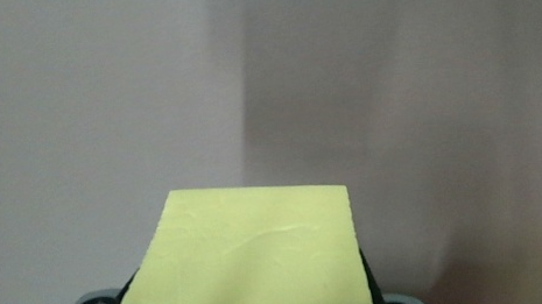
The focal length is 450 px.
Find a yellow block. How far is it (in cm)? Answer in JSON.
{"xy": [248, 292], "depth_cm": 11.5}
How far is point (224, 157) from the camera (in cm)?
24.8
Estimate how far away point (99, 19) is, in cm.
23.5
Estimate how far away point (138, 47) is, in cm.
23.7
